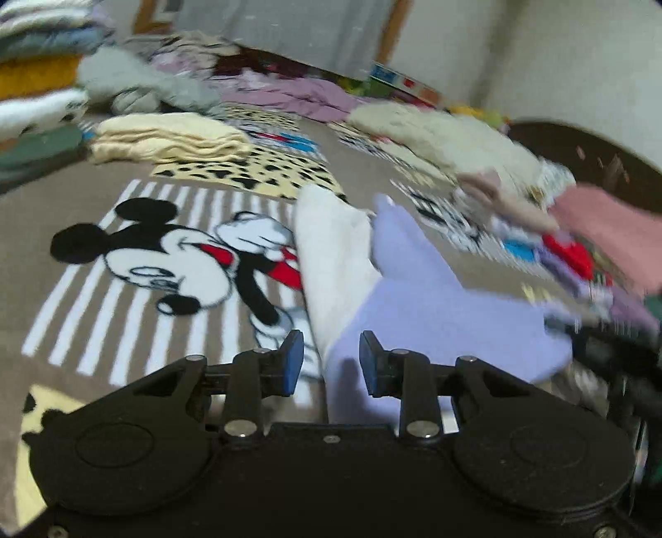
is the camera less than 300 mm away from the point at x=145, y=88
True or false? False.
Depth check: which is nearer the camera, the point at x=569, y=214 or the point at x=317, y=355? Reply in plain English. In the depth comparison of the point at x=569, y=214 and the point at x=317, y=355, the closer one is the point at x=317, y=355.
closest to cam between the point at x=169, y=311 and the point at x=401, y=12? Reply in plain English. Of the point at x=169, y=311 and the point at x=401, y=12, nearest the camera position is the point at x=169, y=311.
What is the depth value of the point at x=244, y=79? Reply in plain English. The point at x=244, y=79 has a depth from the camera of 1096 mm.
